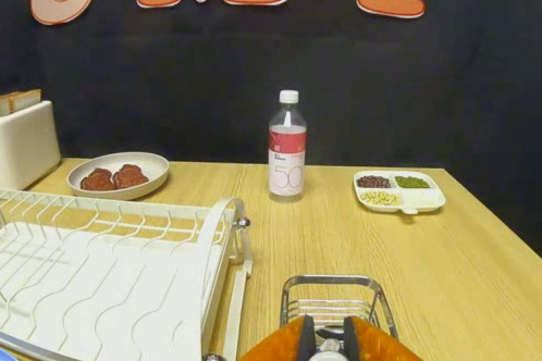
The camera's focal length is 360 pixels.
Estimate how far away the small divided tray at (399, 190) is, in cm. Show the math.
Real size ≈ 14.5 cm
Opposite edges: (355, 192), (442, 192)
Apparent size = 442 - 355 = 87 px
Distance from the camera = focal length × real size / apparent size = 360 × 14.5 / 87 = 60.0 cm
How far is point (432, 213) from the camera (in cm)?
54.6
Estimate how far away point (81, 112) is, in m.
0.697
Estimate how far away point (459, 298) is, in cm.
33.9
